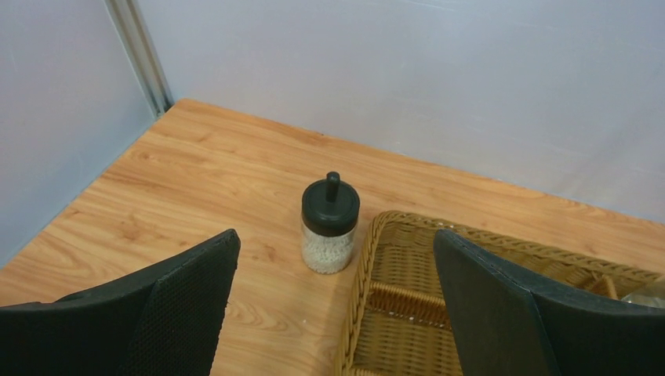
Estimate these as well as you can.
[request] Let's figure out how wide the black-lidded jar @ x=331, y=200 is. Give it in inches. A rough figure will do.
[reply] 2 in.
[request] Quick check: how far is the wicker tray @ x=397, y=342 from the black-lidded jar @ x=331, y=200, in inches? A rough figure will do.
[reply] 7 in.
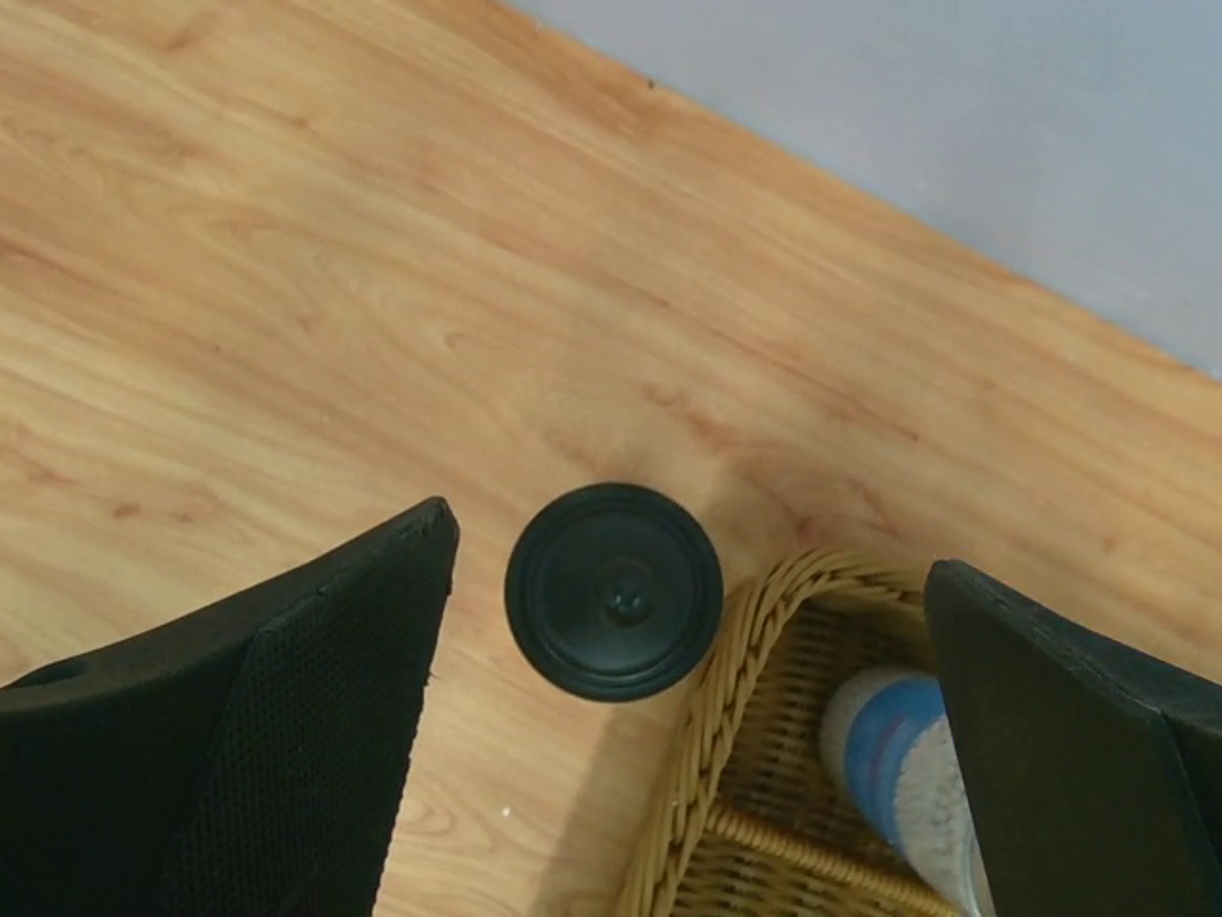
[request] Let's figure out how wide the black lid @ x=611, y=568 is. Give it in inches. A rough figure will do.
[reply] 2 in.
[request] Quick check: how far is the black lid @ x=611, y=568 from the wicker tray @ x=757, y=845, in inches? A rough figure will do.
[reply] 5 in.
